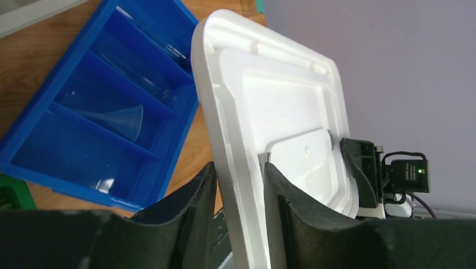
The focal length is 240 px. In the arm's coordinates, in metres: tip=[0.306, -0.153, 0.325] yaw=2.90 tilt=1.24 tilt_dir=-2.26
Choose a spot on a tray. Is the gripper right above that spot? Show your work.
Tray: at (33, 151)
Where the gripper would land: (240, 165)
Error right in the picture ≈ -0.040 m
Error up in the picture ≈ 0.017 m
Picture right, in the arm's axes = (cos(yaw), sin(yaw)) = (cos(2.90), sin(2.90)) = (-0.971, 0.239)
Picture up, in the arm's axes = (-sin(yaw), cos(yaw)) = (-0.239, -0.971)
Move = error right * picture right + error up * picture up = -0.040 * (-0.971, 0.239) + 0.017 * (-0.239, -0.971) = (0.035, -0.026) m
Goal = tip + move = (0.306, -0.153) + (0.035, -0.026) = (0.341, -0.179) m
Length of the move = sqrt(0.035^2 + (-0.026)^2) = 0.044 m
Lined up (within 0.02 m)? 0.044 >= 0.02, so no
